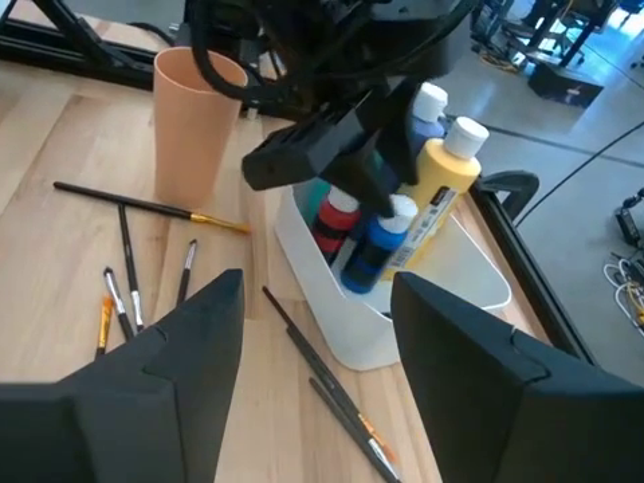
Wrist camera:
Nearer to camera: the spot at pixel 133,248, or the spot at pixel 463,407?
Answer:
The spot at pixel 463,407
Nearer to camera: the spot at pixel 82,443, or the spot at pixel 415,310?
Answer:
The spot at pixel 82,443
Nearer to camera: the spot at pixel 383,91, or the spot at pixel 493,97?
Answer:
The spot at pixel 383,91
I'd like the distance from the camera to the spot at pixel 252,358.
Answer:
13.0 inches
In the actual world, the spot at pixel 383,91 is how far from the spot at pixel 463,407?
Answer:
10.0 inches
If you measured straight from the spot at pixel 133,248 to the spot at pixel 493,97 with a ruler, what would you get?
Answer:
147.0 inches
